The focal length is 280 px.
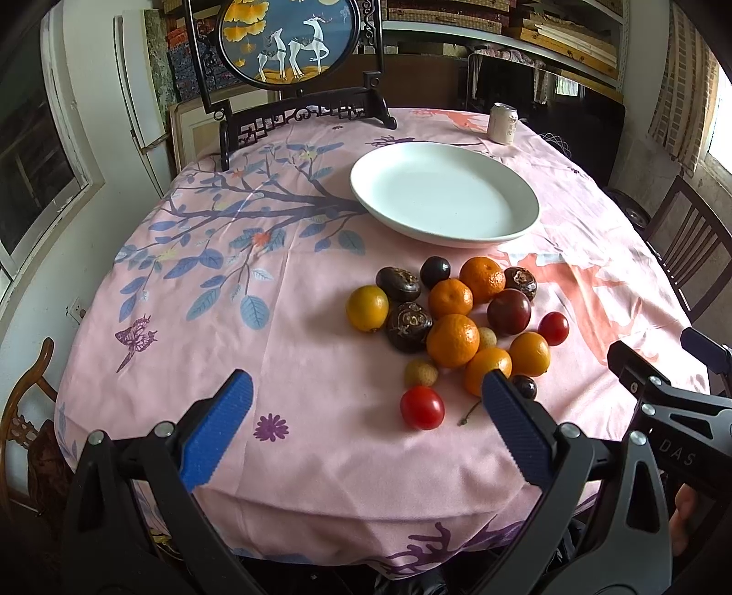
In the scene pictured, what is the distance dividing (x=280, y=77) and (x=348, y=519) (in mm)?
671

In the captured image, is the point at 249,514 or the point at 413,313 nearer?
the point at 249,514

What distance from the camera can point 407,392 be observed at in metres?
0.181

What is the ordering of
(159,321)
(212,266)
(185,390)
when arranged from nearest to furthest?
(185,390)
(159,321)
(212,266)

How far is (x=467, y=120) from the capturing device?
0.614 m

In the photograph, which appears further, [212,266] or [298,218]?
[298,218]

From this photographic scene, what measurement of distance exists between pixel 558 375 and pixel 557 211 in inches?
10.75

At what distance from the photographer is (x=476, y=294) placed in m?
0.234

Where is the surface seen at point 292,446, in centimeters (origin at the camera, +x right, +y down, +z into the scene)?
(-5.2, 10.9, 17.0)

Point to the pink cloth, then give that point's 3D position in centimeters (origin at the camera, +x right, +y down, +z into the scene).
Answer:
(293, 330), at (-6.3, 3.4, 23.7)

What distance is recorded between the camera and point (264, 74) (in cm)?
41.4

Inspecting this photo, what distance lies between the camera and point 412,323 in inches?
8.53

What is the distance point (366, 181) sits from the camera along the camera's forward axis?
357mm

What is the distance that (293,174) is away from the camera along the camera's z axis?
1.378ft

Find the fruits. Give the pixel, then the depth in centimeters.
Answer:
[452, 330], 18.8 centimeters

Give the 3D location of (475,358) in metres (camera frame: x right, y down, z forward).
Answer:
(0.079, 0.049, 0.189)

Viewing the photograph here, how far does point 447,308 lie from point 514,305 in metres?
0.057

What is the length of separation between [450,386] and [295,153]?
1.527 ft

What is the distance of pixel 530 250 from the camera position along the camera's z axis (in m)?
0.294

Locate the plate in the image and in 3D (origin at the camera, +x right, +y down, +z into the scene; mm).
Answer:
(444, 194), at (106, -130, 356)
